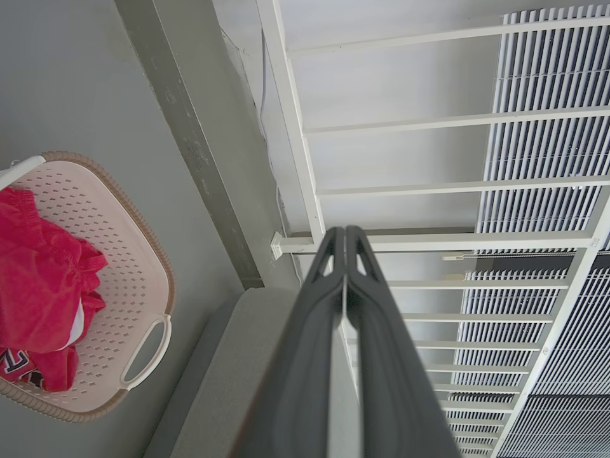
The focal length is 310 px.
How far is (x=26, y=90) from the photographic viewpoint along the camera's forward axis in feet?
1.405

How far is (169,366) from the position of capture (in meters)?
0.681

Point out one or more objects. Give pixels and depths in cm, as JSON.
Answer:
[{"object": "basket", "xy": [117, 255], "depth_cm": 48.7}]

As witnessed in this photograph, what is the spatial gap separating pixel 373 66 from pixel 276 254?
2.206 ft

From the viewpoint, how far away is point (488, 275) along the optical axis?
1027mm

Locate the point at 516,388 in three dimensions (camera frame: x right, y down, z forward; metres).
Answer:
(0.910, 0.694, 1.252)

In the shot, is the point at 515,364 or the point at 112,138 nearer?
the point at 112,138

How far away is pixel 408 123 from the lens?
28.50 inches

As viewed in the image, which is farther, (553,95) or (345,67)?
(345,67)

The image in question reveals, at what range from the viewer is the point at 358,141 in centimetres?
104.0

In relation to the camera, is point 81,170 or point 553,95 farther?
point 553,95

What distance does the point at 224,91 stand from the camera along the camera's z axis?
0.795 meters

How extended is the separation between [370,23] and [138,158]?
0.679 m

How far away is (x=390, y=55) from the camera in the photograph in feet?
2.809

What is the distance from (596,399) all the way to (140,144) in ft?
6.564

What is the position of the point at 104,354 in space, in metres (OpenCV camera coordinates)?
(-0.279, 0.175, 0.452)

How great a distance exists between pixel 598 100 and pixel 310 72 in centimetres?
75.7

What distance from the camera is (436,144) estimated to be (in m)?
0.986
